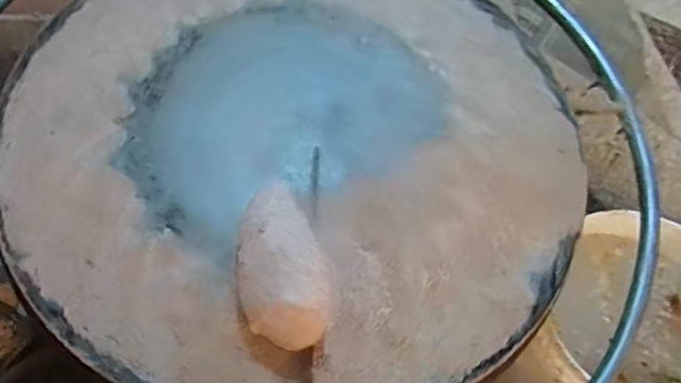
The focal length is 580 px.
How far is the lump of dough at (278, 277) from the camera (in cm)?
54.8
